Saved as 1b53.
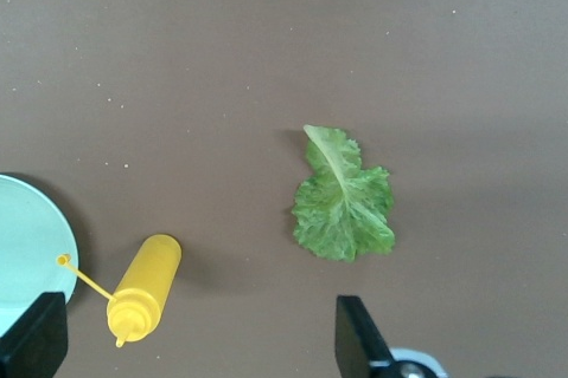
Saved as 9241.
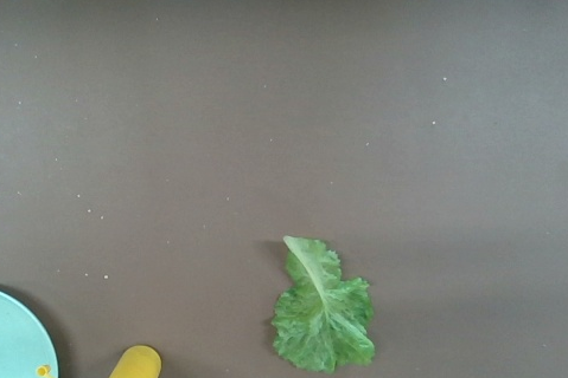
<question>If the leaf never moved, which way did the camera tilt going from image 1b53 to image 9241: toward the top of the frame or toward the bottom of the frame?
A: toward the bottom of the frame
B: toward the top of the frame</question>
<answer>B</answer>
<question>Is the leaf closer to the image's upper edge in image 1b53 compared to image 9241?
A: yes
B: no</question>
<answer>A</answer>
